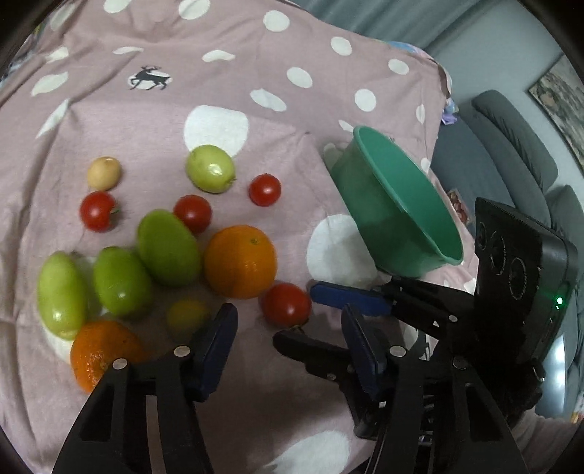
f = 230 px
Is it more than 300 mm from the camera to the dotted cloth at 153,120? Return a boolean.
false
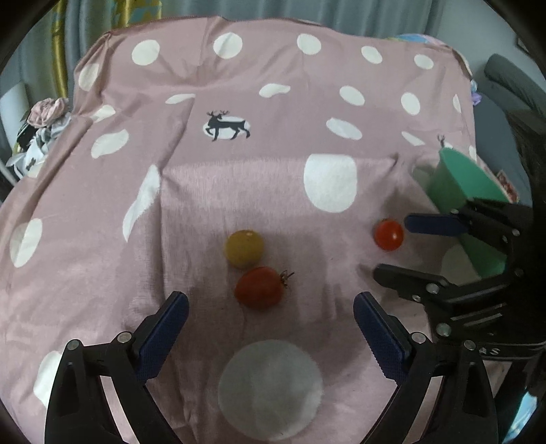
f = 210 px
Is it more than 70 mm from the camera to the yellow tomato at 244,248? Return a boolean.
true
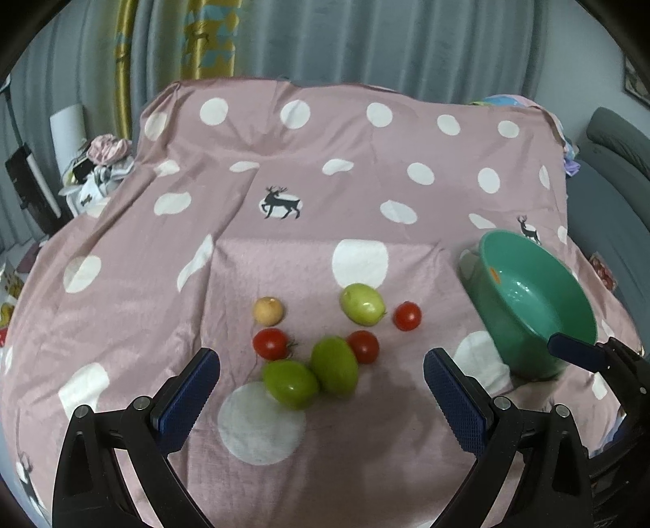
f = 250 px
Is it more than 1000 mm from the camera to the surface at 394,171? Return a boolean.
false
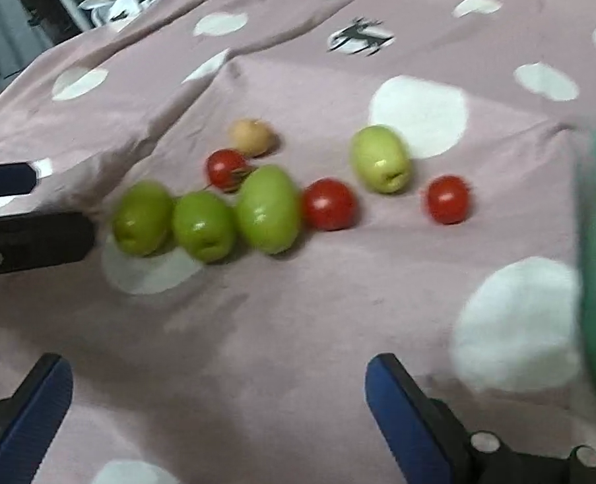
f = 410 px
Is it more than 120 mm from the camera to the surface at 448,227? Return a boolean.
true
